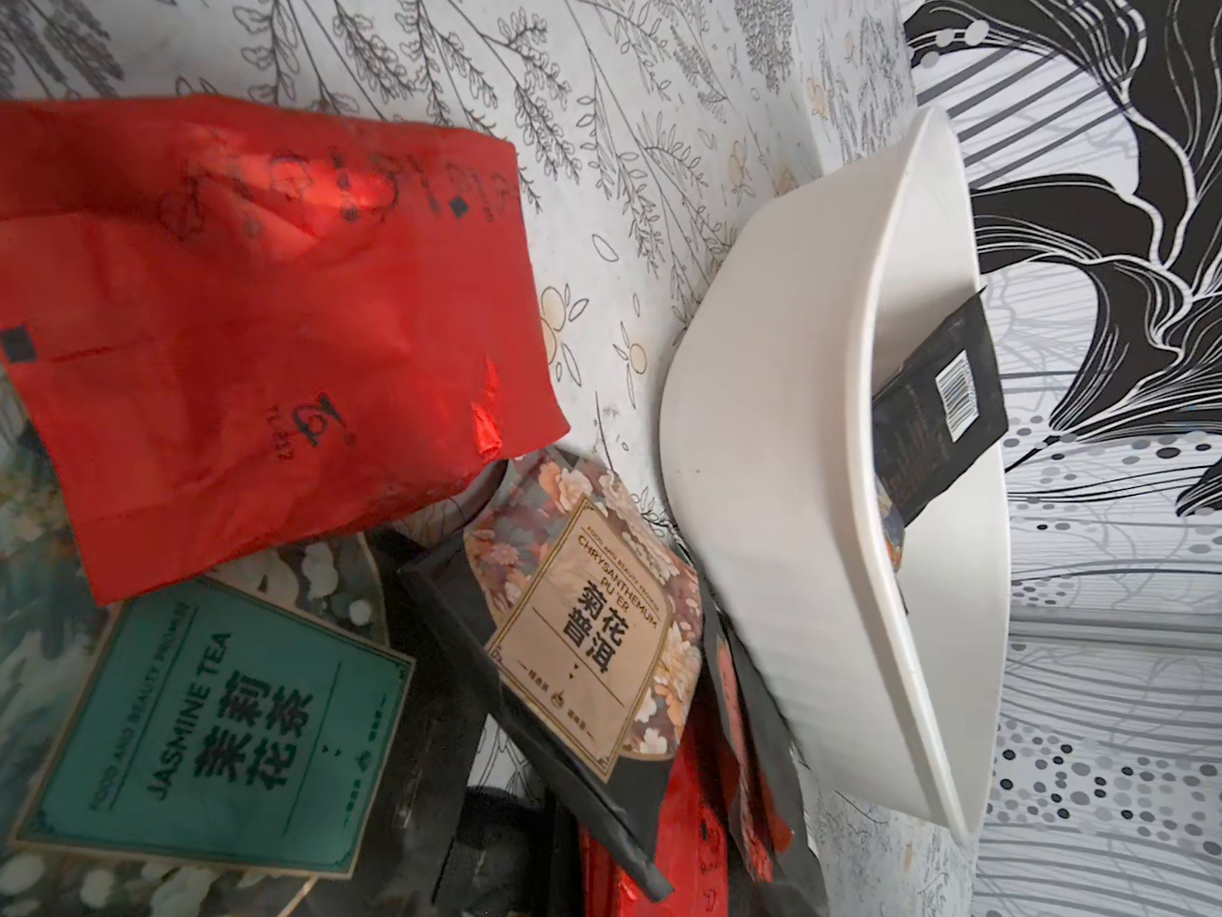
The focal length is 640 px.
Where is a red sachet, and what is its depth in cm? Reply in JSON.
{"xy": [256, 296], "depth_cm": 8.6}
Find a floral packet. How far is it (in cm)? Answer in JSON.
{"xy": [553, 593], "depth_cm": 13.9}
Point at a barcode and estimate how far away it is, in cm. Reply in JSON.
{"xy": [953, 379], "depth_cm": 26.2}
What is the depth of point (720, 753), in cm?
17.2
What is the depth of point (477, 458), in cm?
11.3
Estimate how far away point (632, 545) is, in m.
0.163
